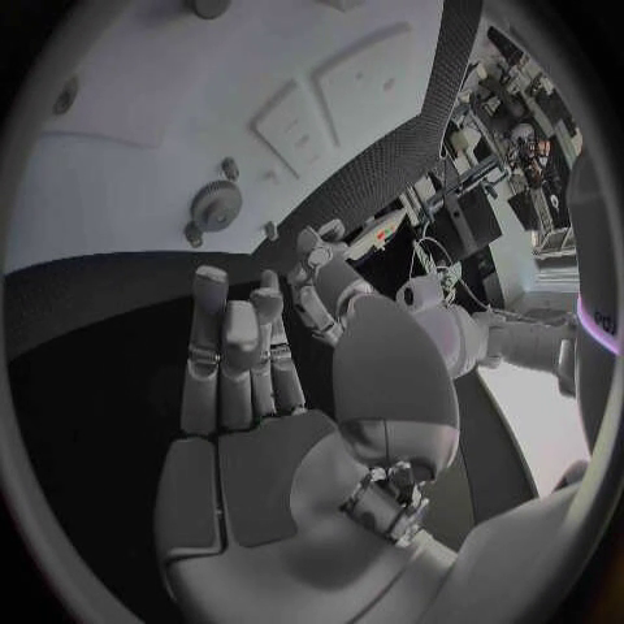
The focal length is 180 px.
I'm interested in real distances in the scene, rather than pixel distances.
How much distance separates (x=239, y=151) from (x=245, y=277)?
0.313 meters

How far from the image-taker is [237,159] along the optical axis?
140 mm

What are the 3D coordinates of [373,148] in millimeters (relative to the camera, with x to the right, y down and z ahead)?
(113, -220, 233)

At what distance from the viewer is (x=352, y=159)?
239 mm

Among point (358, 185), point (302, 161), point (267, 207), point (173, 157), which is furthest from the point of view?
point (358, 185)

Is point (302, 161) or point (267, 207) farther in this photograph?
point (267, 207)

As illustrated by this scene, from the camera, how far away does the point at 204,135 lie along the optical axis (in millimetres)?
99

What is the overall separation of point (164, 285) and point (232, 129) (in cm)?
22.4

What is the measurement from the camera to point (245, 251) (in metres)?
0.312

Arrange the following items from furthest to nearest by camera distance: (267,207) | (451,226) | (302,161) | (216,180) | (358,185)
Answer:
(451,226)
(358,185)
(267,207)
(302,161)
(216,180)

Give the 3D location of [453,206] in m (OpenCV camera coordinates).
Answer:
(0.906, -0.525, 0.781)

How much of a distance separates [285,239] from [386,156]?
0.849 ft

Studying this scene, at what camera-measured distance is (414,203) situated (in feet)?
3.594

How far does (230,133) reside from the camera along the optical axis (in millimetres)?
112

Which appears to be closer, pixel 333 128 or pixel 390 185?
pixel 333 128

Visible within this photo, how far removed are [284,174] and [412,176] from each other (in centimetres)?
44.2

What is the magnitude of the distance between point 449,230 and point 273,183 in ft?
3.878

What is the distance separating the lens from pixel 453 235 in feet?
2.734

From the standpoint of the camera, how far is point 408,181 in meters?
0.428

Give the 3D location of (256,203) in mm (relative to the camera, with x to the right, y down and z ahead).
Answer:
(-69, -120, 218)

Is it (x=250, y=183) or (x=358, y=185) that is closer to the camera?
(x=250, y=183)

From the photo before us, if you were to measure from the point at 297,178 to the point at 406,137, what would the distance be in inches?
8.89

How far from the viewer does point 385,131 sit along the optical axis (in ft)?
0.655
